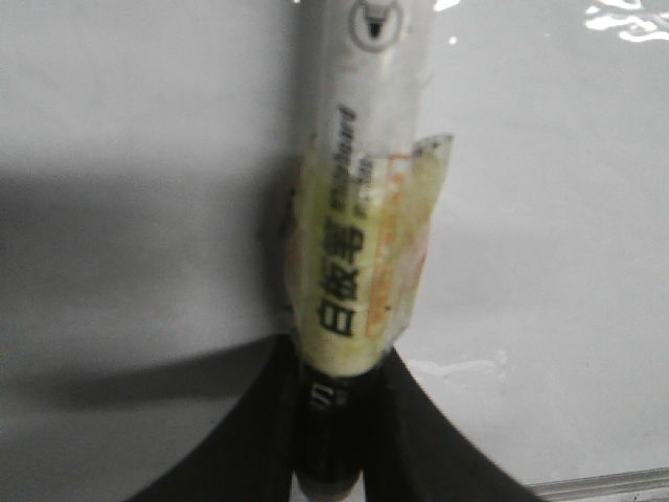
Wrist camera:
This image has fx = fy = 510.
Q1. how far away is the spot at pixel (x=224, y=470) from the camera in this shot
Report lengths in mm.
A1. Around 67 mm

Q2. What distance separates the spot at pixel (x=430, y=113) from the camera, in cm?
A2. Around 9.7 cm

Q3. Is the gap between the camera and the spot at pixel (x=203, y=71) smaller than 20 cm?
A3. Yes

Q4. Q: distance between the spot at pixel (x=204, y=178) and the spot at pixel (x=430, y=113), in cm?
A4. Around 4.4 cm

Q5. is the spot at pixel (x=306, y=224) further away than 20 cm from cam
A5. No

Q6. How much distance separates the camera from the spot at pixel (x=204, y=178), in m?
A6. Around 0.096 m

